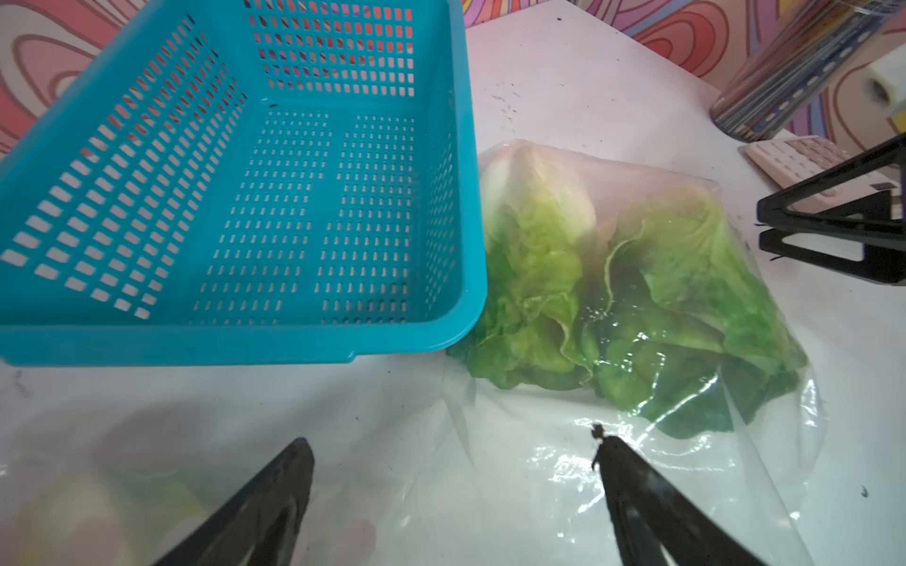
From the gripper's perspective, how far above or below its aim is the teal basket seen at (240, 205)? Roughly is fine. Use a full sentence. According to the wrist camera, the teal basket seen at (240, 205) sits relative to the claw's center line at 1 centimeter up.
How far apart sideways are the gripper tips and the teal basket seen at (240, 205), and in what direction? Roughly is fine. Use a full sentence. Taken left-right from the claw, the teal basket seen at (240, 205) is located 20 centimeters left.
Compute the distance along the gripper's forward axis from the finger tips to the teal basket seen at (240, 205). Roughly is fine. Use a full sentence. The approach depth from the fingertips to the teal basket seen at (240, 205) is about 23 centimeters.
